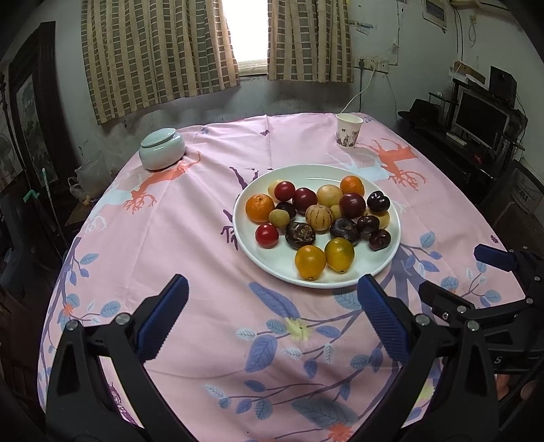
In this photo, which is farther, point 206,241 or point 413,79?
point 413,79

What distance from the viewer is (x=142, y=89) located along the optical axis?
85.8 centimetres

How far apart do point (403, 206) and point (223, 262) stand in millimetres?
330

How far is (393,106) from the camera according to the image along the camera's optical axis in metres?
1.090

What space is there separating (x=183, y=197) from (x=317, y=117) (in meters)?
0.536

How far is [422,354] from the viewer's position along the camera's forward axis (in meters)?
0.046

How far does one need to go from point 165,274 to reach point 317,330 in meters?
0.220

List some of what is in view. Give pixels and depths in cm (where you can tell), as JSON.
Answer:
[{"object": "table", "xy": [190, 244], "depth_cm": 30.7}, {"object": "pale lidded jar", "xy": [162, 148], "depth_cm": 46.8}, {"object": "paper cup", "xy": [348, 130], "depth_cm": 46.7}, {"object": "fruits", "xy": [318, 217], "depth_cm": 28.3}, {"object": "white plate", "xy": [258, 253]}]

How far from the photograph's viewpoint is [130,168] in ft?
1.683

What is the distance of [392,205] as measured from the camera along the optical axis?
299mm

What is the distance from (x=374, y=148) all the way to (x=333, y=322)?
462mm

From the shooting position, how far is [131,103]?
867mm

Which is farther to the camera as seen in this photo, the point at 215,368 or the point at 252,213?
the point at 252,213

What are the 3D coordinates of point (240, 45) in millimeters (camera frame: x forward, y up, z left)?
(847, 920, 168)

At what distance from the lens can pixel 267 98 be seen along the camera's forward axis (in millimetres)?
1055

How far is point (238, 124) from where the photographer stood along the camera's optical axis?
65.3 centimetres

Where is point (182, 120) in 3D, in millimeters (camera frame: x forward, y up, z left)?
(1066, 560, 527)
